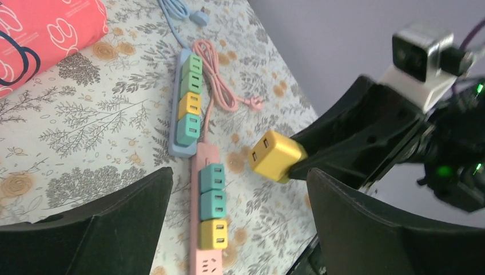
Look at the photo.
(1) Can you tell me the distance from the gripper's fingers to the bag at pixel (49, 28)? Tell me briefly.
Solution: I'd put it at 35.9 cm.
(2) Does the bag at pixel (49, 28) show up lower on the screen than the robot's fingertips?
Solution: No.
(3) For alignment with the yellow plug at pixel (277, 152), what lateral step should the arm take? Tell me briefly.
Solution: Roughly 3.2 cm to the right.
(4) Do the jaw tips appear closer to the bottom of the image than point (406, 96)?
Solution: Yes.
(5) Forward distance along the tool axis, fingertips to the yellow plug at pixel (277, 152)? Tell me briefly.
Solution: I'd say 5.1 cm.
